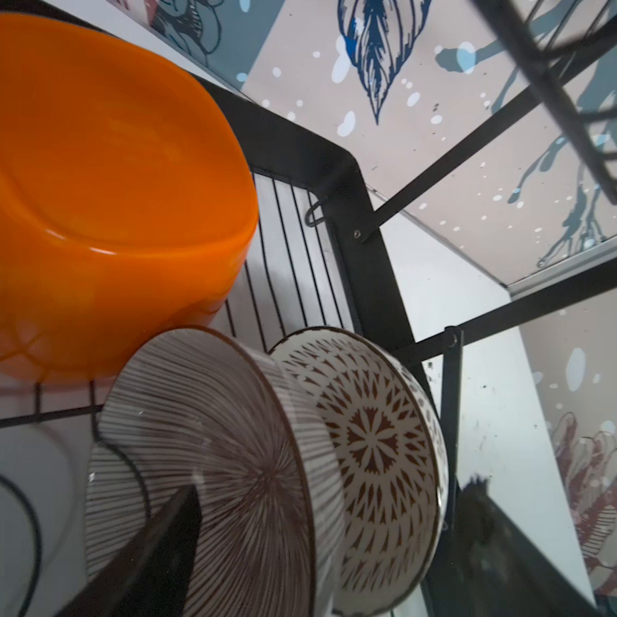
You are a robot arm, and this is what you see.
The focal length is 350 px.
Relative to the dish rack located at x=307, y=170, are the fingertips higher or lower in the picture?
Lower
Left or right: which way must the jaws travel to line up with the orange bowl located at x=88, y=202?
Left
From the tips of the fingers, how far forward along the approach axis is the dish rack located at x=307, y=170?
Approx. 0.247 m
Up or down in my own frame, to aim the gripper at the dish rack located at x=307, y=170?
Up
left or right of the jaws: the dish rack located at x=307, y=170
Left
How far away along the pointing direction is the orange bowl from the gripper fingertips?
Approx. 0.039 m
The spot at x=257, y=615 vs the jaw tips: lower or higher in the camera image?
Lower
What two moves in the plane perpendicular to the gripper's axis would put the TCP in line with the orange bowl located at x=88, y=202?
0.067 m to the left / 0.067 m up
